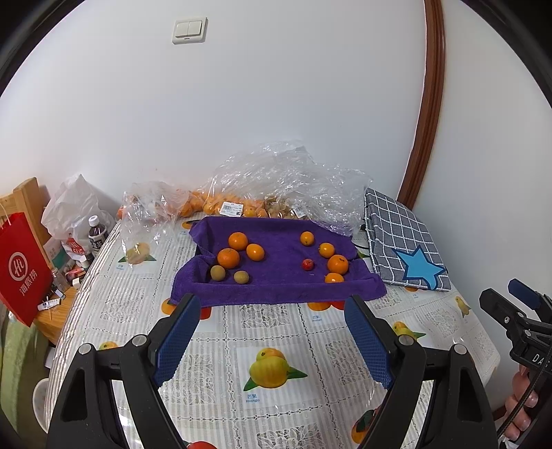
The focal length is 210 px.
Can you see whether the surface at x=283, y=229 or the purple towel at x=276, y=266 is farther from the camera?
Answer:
the surface at x=283, y=229
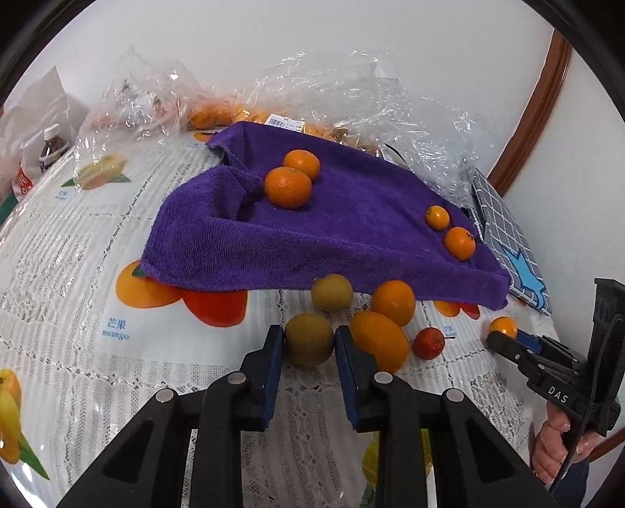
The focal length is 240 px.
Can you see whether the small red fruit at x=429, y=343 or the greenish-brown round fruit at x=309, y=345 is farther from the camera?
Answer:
the small red fruit
